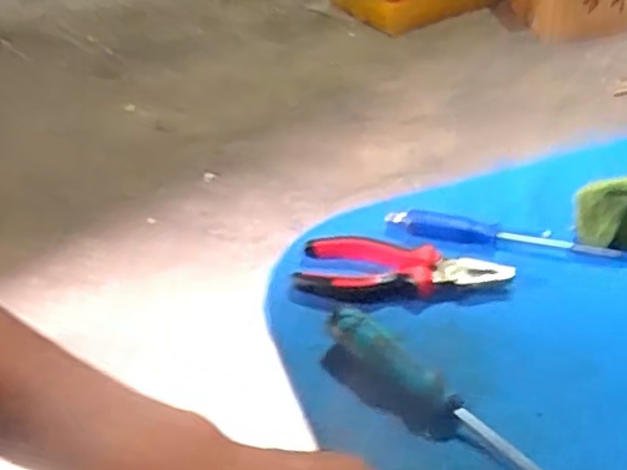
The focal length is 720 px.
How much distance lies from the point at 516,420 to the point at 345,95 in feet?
5.525

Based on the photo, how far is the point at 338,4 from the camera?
2.384m

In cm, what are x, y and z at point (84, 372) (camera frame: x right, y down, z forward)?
(-11.0, 7.1, 40.4)

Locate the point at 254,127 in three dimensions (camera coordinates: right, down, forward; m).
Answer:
(-0.127, -0.262, 1.928)

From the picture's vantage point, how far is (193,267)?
5.121ft

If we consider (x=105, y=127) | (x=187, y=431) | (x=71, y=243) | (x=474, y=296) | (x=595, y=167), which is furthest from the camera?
(x=105, y=127)

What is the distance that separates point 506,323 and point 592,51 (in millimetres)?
1673

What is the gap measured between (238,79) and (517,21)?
0.932 meters

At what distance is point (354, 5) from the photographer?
2.355 m

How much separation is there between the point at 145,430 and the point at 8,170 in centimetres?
147.5

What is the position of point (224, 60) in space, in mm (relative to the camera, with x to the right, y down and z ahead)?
(-220, -481, 2200)

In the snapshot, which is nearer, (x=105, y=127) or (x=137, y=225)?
(x=137, y=225)

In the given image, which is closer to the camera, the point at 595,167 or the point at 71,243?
the point at 595,167

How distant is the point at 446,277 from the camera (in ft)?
1.762

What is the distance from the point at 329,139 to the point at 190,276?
580 mm

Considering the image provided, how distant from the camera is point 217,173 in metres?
1.761

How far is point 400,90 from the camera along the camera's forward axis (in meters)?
2.012

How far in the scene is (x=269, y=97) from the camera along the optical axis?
80.14 inches

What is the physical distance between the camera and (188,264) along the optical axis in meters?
1.568

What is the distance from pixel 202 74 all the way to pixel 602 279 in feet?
5.626

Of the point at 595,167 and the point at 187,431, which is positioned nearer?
the point at 187,431

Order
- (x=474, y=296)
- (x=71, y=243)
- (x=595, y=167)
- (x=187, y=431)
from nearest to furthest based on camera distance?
1. (x=187, y=431)
2. (x=474, y=296)
3. (x=595, y=167)
4. (x=71, y=243)

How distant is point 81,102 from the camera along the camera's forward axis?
2.068 meters
